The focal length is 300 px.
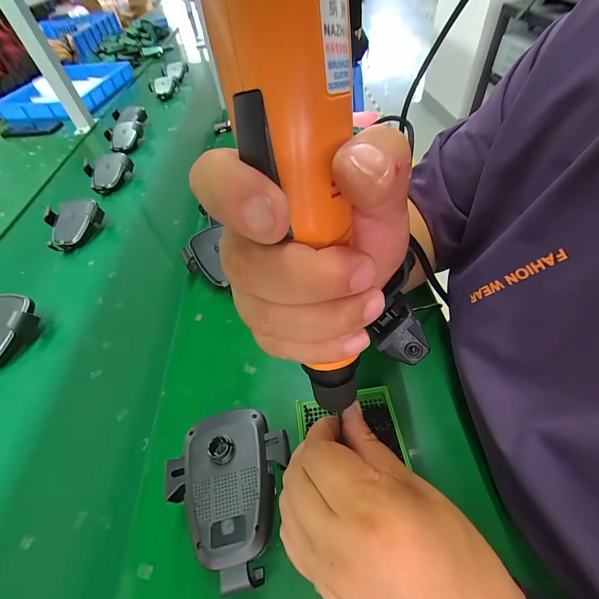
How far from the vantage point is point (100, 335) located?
412mm

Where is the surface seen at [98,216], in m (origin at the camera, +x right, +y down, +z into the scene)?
(-0.360, -0.148, 0.535)

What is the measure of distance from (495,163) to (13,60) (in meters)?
1.505

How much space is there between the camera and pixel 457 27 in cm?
159.6

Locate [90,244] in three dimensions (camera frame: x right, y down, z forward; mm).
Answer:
(-377, -99, 539)

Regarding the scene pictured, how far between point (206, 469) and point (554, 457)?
0.775 feet

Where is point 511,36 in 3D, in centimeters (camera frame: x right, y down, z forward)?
(115.4, -143.3, 162.6)

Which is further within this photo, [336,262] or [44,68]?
[44,68]

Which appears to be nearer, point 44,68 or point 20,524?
point 20,524

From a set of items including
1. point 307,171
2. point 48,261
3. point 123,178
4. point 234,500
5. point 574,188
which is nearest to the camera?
point 307,171

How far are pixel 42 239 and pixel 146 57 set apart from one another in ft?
3.187

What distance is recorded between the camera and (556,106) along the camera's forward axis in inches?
7.26

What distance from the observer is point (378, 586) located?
0.440 ft

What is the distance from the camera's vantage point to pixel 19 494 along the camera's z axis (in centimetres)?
30.0

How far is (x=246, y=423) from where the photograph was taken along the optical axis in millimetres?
248

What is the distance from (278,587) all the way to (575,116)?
1.247 ft

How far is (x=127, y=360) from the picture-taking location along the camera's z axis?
38.4cm

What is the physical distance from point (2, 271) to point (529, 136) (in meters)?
0.736

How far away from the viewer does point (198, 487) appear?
0.730ft

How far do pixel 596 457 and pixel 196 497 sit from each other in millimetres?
253

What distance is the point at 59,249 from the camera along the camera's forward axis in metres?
0.516

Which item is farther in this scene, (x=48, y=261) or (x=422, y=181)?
(x=48, y=261)

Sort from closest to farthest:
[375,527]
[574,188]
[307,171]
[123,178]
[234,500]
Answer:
[307,171] → [375,527] → [574,188] → [234,500] → [123,178]
